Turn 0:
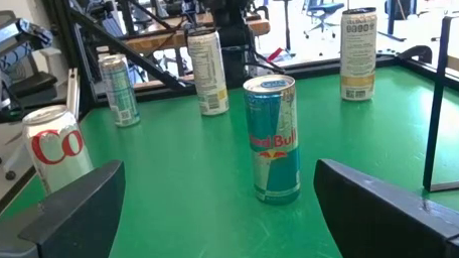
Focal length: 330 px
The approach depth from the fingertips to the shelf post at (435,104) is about 199 millimetres.
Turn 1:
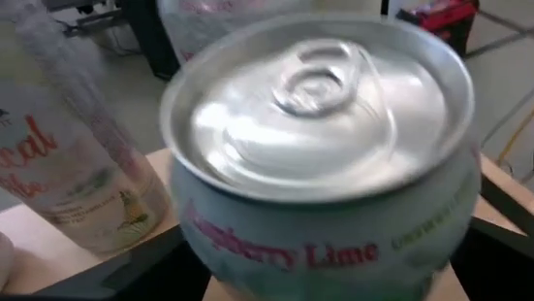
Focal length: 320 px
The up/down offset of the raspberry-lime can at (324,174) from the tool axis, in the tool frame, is 35 millimetres up.
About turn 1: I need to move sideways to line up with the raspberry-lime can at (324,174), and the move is 7 millimetres left.
